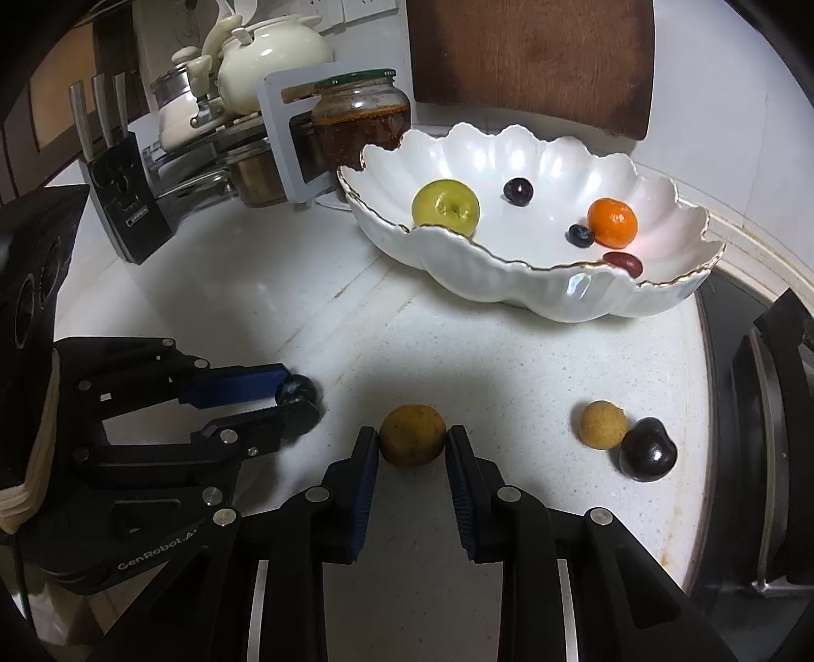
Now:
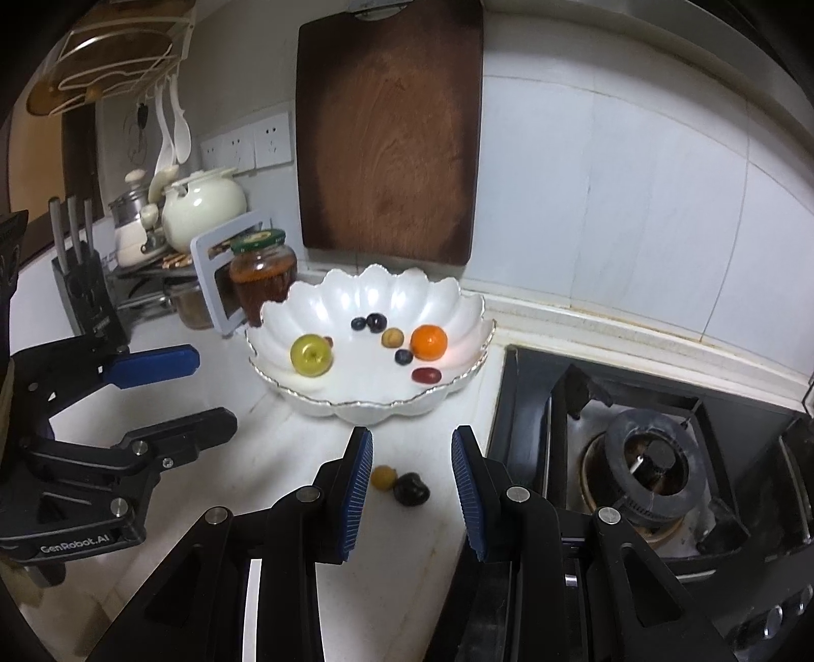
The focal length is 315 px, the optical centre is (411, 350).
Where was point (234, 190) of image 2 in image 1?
[317, 39]
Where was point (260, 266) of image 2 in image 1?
[358, 104]
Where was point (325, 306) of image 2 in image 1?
[449, 165]
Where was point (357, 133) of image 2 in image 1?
out of view
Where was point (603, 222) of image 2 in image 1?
out of view
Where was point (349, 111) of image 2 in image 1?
out of view
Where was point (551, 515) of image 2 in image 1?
on the gripper
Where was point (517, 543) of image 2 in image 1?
on the gripper
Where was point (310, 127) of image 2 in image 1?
out of view
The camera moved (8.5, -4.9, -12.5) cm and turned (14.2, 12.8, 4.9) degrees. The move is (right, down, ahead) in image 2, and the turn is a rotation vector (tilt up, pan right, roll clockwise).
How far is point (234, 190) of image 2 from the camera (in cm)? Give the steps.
In image 1: (317, 39)
Lens distortion: too large to triangulate
Estimated depth ≈ 40.8 cm
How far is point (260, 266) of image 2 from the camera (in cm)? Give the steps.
In image 1: (358, 104)
Lens distortion: too large to triangulate
Estimated depth ≈ 37.5 cm
